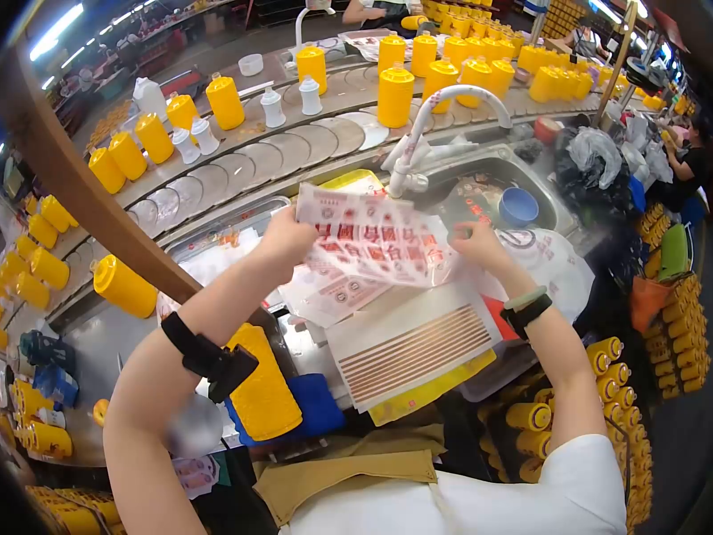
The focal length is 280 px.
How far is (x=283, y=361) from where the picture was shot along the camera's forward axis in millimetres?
448

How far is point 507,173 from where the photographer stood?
67.7cm

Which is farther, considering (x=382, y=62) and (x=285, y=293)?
(x=382, y=62)

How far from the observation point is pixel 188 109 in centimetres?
56.6

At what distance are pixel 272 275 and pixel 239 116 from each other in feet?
2.284

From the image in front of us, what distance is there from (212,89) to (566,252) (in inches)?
41.04

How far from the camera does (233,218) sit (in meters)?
0.571

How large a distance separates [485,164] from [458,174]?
102 mm

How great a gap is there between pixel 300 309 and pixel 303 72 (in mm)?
718

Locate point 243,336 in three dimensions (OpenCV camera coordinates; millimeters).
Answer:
(-151, 92, 338)

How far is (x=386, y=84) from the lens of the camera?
58.7 cm

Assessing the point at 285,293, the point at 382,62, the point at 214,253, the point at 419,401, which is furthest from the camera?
the point at 382,62

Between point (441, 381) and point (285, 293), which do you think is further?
point (285, 293)

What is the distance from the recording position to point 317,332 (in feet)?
1.504

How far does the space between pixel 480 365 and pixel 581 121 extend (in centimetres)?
112.8

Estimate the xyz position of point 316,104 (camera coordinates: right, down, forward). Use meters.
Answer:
(-0.120, -0.461, 0.678)

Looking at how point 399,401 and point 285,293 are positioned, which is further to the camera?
point 285,293

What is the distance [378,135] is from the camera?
67.8 centimetres

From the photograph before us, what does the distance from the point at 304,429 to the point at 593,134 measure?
0.977m

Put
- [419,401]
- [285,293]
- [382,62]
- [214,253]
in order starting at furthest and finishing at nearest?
[382,62], [214,253], [285,293], [419,401]

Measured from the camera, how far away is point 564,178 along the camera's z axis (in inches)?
23.63

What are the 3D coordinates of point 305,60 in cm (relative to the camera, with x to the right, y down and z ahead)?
(-16.9, -63.4, 66.1)

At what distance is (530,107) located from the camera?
0.796 meters
